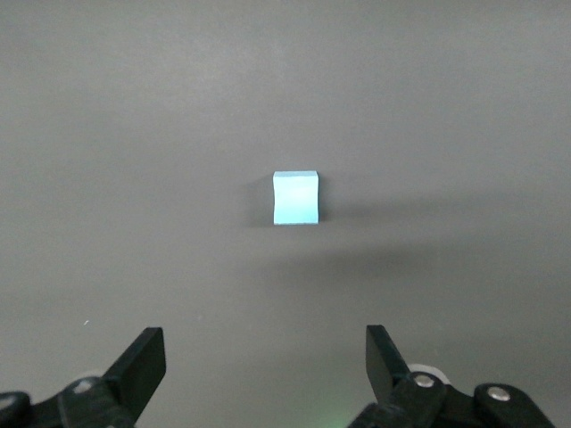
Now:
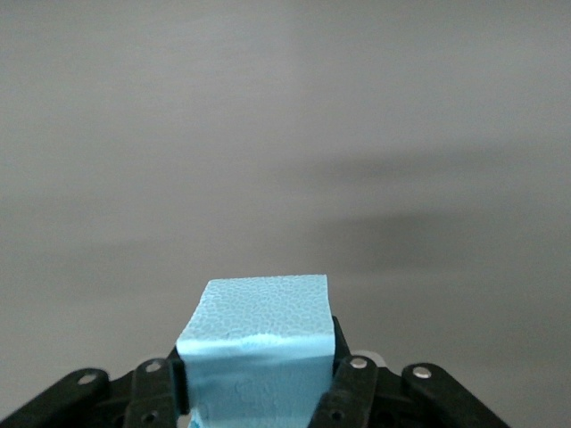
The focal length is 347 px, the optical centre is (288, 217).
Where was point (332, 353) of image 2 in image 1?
on the gripper
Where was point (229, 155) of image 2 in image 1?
[380, 111]
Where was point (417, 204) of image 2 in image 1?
[536, 154]
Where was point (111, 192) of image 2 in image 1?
[272, 145]
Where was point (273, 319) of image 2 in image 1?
out of view
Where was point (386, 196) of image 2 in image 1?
[510, 147]
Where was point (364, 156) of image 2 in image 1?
[494, 111]
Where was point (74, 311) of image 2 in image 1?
[220, 260]
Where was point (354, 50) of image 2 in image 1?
[492, 20]
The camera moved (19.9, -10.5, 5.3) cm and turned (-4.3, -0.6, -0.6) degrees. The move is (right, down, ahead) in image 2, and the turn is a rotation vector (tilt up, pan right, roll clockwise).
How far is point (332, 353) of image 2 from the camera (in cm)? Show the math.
Same point in image 1: it moves with the camera, so can't triangulate
Depth ≈ 12.0 cm
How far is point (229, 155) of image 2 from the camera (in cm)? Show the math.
Same point in image 1: (380, 111)
Lens distortion: small
Corrected for the turn = (380, 111) rotated by (4.3, 0.6, 0.6) degrees = (388, 82)
Shift in x = 388 − 229 = 159 px
Pixels from centre = 388 − 288 = 100 px
Depth = (focal length × move right − pixels from centre × move ahead) / shift = (347 × 19.9 − 100 × 5.3) / 159 = (6905.3 − 530) / 159 = 6375.3 / 159 = 40.1 cm
